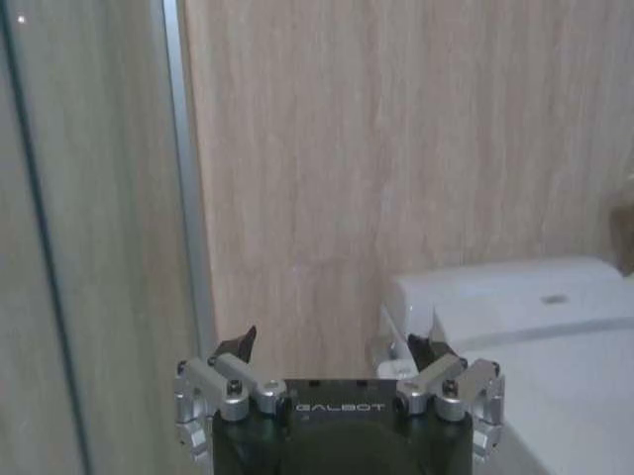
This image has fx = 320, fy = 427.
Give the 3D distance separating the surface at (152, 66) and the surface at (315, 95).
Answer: 12.1 in.
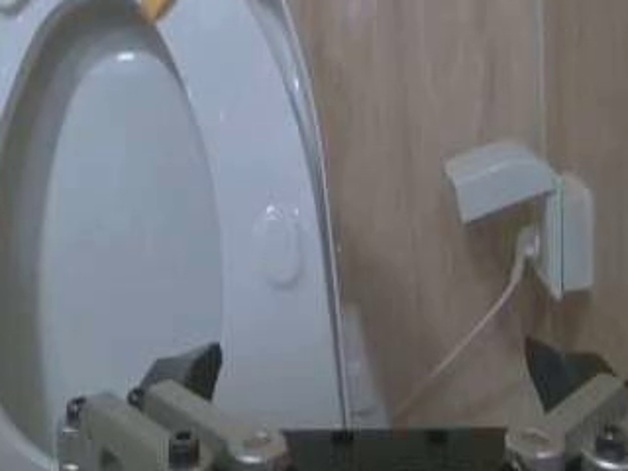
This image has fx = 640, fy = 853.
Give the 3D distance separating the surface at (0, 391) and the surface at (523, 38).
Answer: 25.2 in.
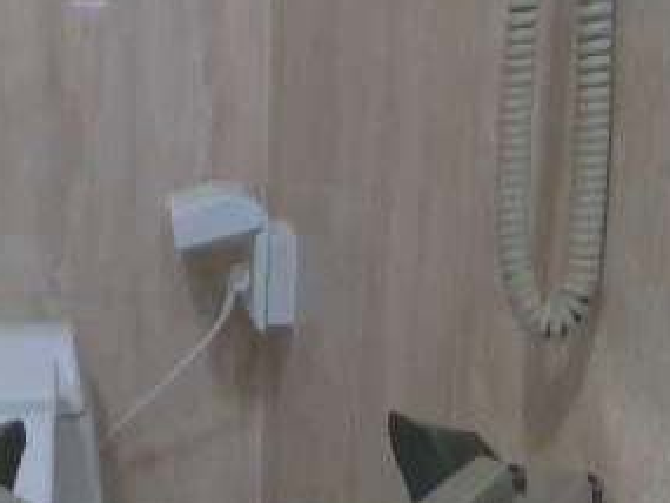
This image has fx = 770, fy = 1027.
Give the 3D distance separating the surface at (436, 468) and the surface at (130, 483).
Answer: 36.0 in.
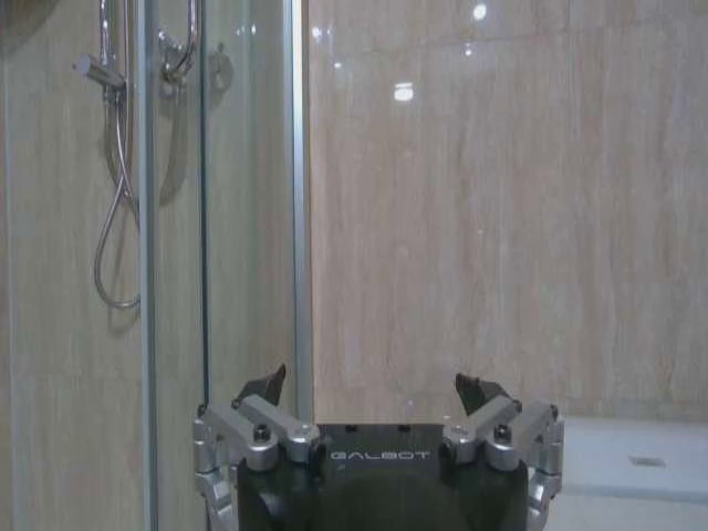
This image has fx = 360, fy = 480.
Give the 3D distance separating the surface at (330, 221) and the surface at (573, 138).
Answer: 21.9 in.
